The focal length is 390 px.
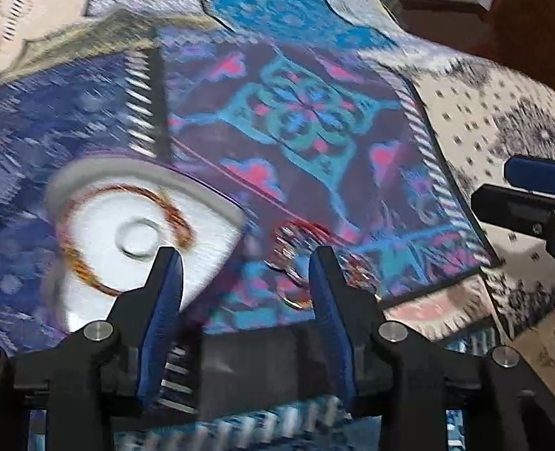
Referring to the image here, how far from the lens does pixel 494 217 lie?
0.160 m

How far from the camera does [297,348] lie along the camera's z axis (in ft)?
0.595

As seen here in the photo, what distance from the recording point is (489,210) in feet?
0.529

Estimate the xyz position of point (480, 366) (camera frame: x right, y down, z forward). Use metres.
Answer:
(0.046, 0.034, 0.076)

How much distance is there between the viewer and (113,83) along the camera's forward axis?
0.230 meters

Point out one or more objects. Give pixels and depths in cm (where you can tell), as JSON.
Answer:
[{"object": "orange beaded bangle", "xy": [176, 217]}, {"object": "white heart-shaped jewelry box", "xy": [131, 234], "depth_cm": 17.4}, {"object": "blue patchwork bedspread", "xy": [277, 57], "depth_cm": 28.2}]

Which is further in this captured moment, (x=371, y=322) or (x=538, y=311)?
(x=538, y=311)

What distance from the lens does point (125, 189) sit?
184mm

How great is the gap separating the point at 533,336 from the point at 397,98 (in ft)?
0.670

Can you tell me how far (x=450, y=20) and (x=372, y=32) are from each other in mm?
1659

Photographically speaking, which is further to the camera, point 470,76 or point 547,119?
point 470,76

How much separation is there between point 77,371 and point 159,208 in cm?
12.7

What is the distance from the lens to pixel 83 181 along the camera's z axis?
17.6cm

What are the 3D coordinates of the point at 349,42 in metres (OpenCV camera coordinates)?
(0.103, -0.246, 0.481)

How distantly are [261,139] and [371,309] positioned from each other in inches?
6.61

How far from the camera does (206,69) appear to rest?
0.254m

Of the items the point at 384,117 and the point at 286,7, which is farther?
the point at 286,7

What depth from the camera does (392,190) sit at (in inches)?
9.92
